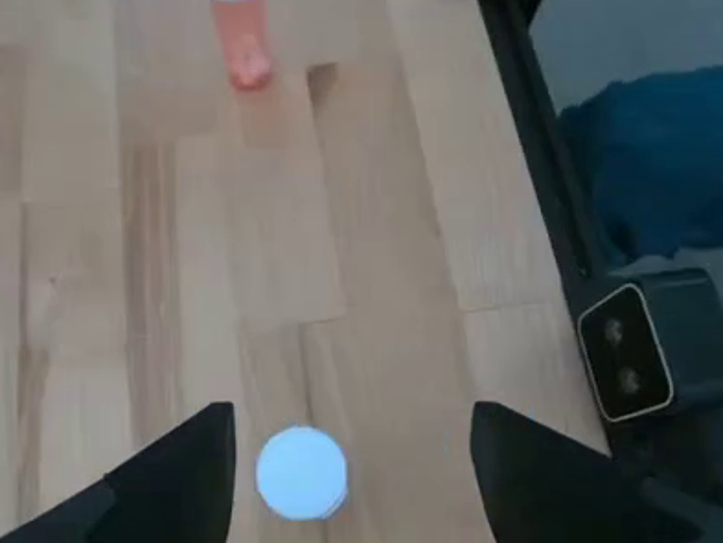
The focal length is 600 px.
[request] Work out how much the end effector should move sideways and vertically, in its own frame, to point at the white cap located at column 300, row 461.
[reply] Left: 1.1 cm and down: 3.7 cm
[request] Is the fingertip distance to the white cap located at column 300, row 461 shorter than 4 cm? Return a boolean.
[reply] False
